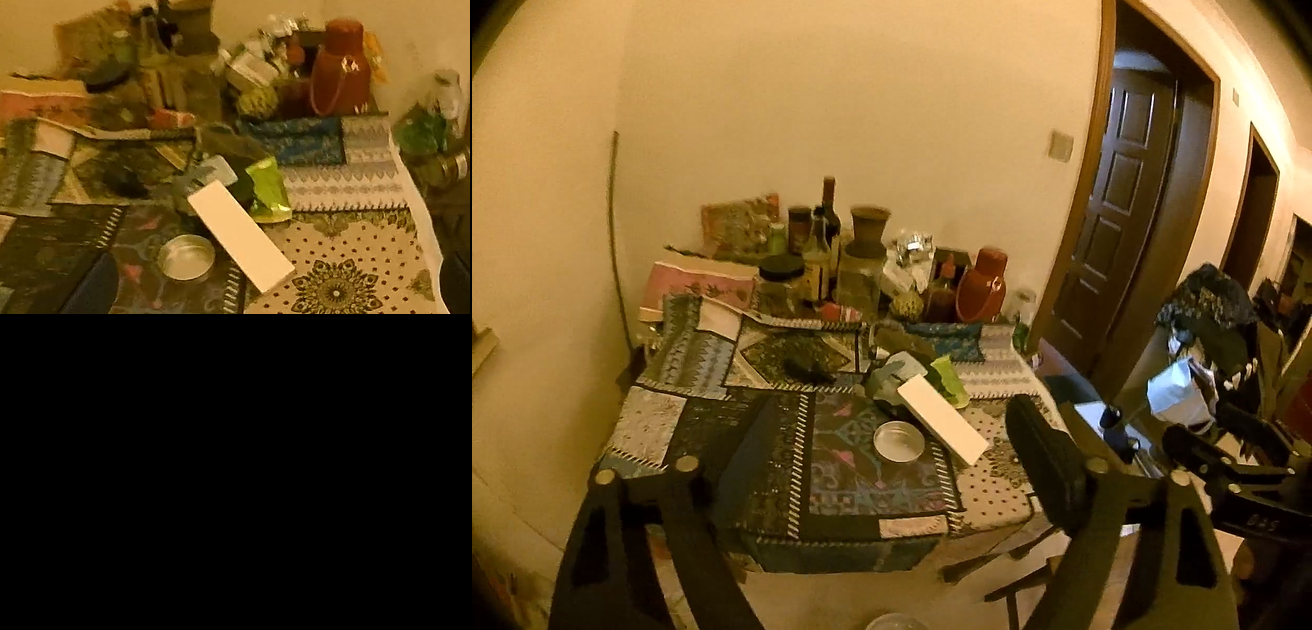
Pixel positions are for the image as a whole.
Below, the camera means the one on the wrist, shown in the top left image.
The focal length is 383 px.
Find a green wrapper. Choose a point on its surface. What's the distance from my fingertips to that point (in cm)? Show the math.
Where the fingertips would meet: at (278, 252), depth ≈ 12.9 cm
Green wrapper: at (267, 193), depth ≈ 49.9 cm
Forward = object depth - fingertip depth = 49.9 - 12.9 = 37.0 cm
Right of the fingertips ≈ -1.0 cm
Down from the fingertips ≈ 2.4 cm
Total distance = sqrt(forward^2 + right^2 + down^2) = sqrt(37.0^2 + (-1.0)^2 + 2.4^2) = 37.1 cm
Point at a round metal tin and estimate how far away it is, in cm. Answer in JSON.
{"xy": [186, 257], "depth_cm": 46.0}
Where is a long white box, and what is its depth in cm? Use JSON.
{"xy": [241, 236], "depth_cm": 43.8}
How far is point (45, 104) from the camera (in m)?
0.692
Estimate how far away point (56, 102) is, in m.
0.699
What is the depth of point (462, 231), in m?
0.936
